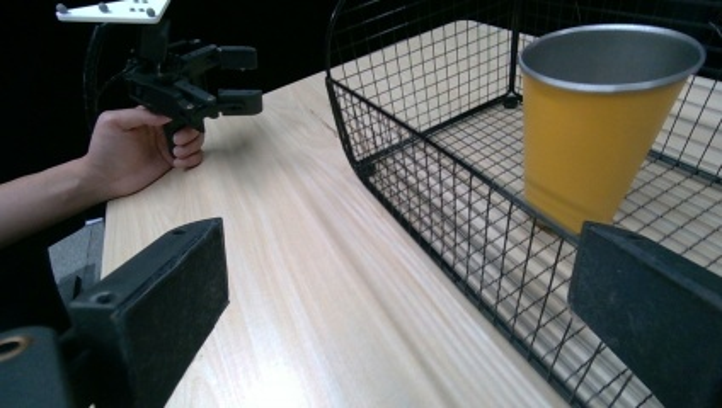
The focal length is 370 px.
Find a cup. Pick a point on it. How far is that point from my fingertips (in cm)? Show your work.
Where the fingertips would meet: at (389, 232), depth ≈ 11.2 cm
Cup: at (596, 128), depth ≈ 18.7 cm
Ahead = object depth - fingertip depth = 18.7 - 11.2 = 7.5 cm
Right of the fingertips ≈ 11.2 cm
Down from the fingertips ≈ -4.8 cm
Distance = sqrt(ahead^2 + right^2 + down^2) = sqrt(7.5^2 + 11.2^2 + (-4.8)^2) = 14.3 cm
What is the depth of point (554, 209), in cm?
24.2
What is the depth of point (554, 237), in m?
0.261
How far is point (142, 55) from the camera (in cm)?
33.6
